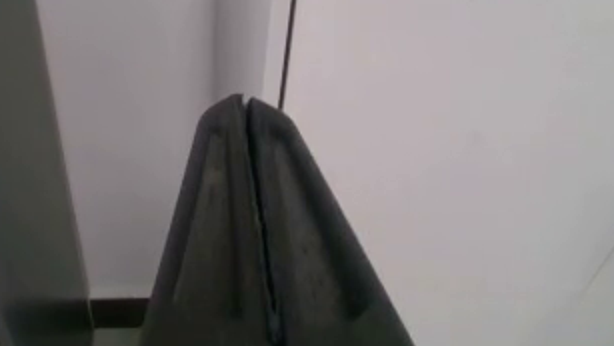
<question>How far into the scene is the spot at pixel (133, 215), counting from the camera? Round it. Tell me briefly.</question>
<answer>Roughly 72 cm from the viewpoint.</answer>
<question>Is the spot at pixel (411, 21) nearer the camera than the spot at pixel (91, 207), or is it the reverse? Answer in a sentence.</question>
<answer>The closer one is the spot at pixel (411, 21).</answer>
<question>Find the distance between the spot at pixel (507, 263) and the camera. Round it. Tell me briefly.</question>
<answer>Somewhere near 43 cm.</answer>
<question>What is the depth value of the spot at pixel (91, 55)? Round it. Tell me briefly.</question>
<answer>About 56 cm from the camera.</answer>
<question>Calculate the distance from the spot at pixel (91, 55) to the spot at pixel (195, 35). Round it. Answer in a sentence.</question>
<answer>It comes to 10 cm.</answer>
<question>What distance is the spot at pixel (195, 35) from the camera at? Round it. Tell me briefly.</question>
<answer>Looks like 56 cm.</answer>
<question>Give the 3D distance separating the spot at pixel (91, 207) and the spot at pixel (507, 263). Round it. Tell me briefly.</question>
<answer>Roughly 45 cm in a straight line.</answer>
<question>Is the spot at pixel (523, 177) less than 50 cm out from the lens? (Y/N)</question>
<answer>Y</answer>
